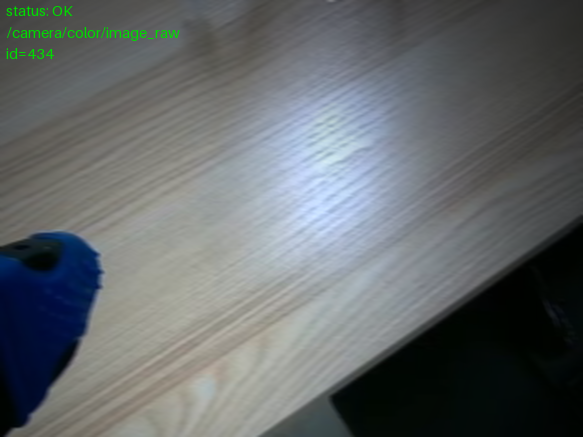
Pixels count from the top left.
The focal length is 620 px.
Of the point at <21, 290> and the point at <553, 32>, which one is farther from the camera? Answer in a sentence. The point at <553, 32> is further.
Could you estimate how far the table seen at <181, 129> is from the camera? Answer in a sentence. The table seen at <181, 129> sits about 32.2 cm away.
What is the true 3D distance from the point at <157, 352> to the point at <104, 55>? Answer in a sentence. My estimate is 17.7 cm.
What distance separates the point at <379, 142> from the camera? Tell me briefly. 30.7 cm, roughly.
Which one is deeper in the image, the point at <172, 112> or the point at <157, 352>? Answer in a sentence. The point at <172, 112> is the more distant one.
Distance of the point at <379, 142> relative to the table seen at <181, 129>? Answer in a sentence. I get 10.2 cm.
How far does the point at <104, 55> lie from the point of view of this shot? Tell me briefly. Around 34.9 cm.
